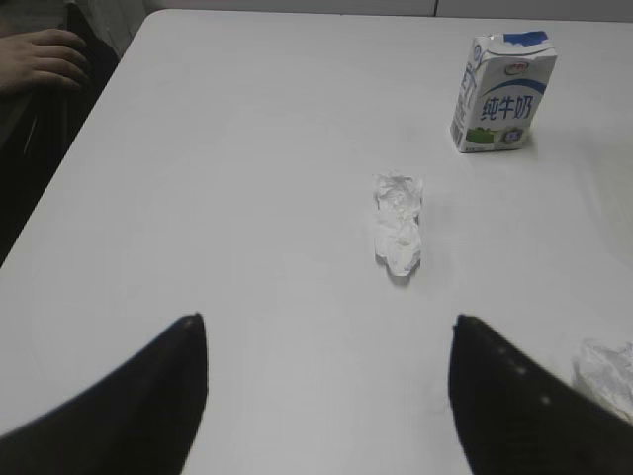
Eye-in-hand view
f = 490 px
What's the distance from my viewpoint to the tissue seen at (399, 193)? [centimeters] 41.6 cm
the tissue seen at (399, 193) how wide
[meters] 0.034 m
